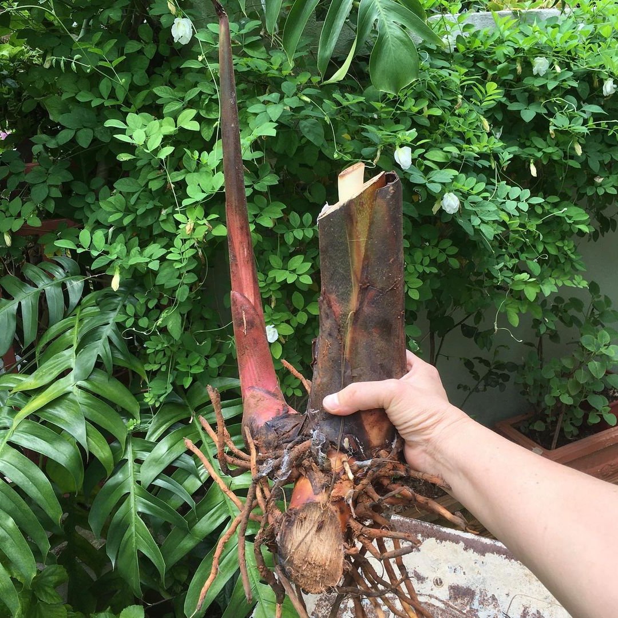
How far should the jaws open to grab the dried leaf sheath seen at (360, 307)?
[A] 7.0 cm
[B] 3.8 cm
A

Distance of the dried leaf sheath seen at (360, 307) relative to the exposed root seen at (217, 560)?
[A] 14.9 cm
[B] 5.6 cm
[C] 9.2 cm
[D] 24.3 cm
D

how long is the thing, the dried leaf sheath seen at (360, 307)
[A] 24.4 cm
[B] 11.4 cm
A

